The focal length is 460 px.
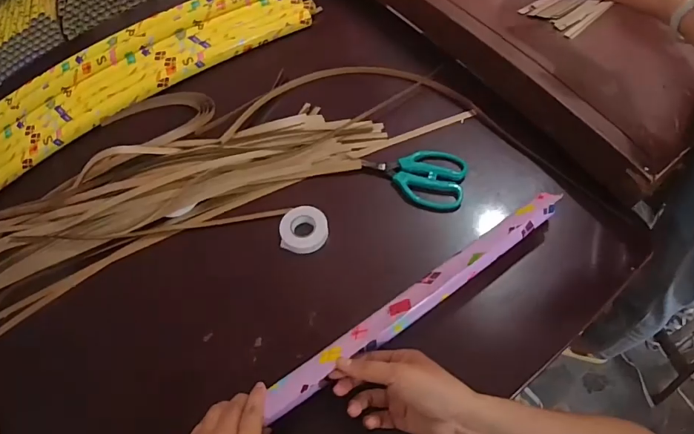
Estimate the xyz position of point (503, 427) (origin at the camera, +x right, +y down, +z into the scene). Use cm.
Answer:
(11.3, 16.8, 31.5)

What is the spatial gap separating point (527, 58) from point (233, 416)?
0.561 meters

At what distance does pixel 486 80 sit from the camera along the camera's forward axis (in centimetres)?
64.2

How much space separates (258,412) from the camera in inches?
14.29

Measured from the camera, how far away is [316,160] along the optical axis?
564 millimetres

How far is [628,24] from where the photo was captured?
0.634 metres

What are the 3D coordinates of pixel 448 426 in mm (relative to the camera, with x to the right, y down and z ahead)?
(73, 168, 330)

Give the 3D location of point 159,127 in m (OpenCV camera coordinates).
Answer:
(-0.281, -0.124, 0.617)

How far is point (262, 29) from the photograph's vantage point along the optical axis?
2.322 feet

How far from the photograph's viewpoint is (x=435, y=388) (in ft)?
1.110

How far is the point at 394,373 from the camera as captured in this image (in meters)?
0.359

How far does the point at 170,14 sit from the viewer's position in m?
0.700

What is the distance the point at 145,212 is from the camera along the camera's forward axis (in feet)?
1.727
